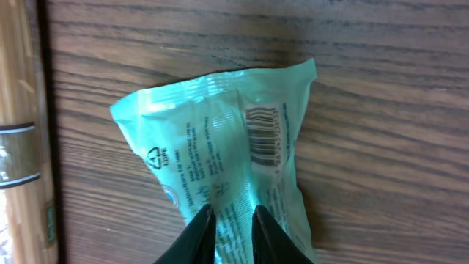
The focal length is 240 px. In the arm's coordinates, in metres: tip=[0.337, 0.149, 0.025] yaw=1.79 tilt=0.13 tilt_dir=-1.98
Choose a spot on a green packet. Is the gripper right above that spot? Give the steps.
Green packet: pixel (210, 125)
Where the gripper would land: (232, 212)
Offset right in the picture ≈ -0.010 m
Offset up in the picture ≈ 0.034 m
Picture right, in the arm's axes = (cos(yaw), sin(yaw)) = (cos(1.79), sin(1.79)) = (-0.217, 0.976)
Picture up, in the arm's axes = (-sin(yaw), cos(yaw)) = (-0.976, -0.217)
Move = offset right × picture right + offset up × picture up = -0.010 × (-0.217, 0.976) + 0.034 × (-0.976, -0.217) = (-0.031, -0.017) m
Target = tip + move = (0.337, 0.149) + (-0.031, -0.017) = (0.306, 0.132) m
Distance to move = √((-0.031)² + (-0.017)²) = 0.035 m
Lined up (within 0.02 m)? 0.035 ≥ 0.02, so no
